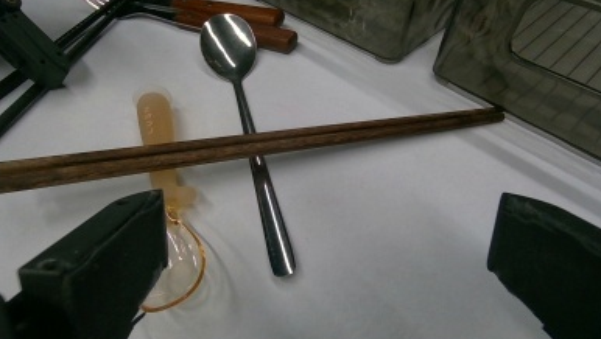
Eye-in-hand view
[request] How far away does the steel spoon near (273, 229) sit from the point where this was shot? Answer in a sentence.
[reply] The z-distance from the camera to the steel spoon near (273, 229) is 147 mm.
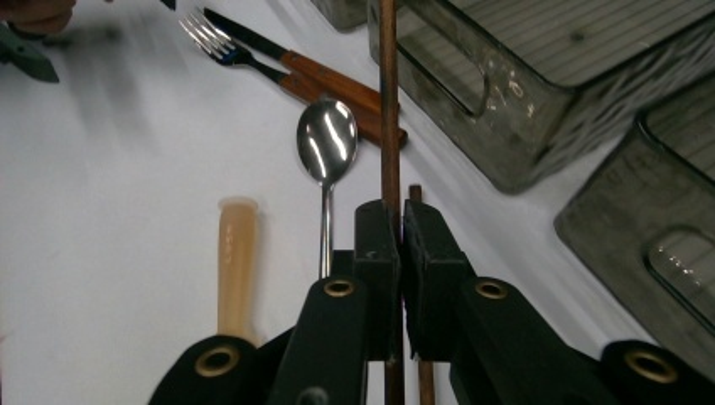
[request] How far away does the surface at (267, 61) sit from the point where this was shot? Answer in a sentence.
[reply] The z-distance from the camera to the surface at (267, 61) is 272 mm.
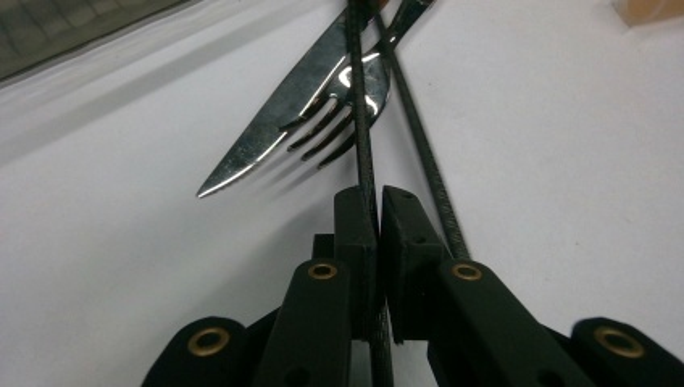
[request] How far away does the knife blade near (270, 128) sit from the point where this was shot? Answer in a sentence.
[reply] The z-distance from the camera to the knife blade near (270, 128) is 129 mm.
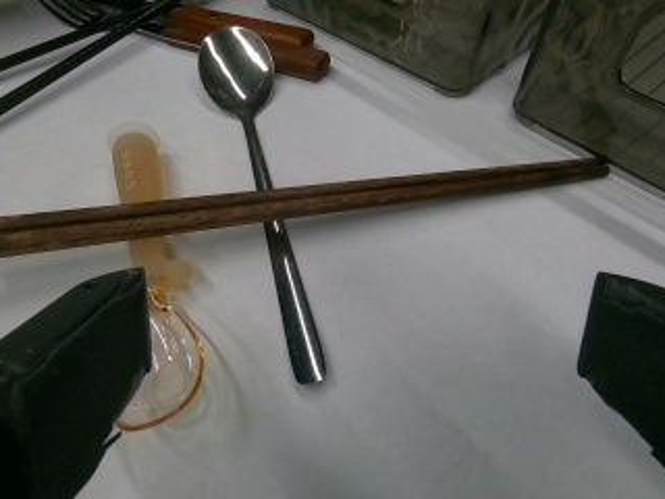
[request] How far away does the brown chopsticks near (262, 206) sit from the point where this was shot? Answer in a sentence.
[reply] The z-distance from the camera to the brown chopsticks near (262, 206) is 156 mm.
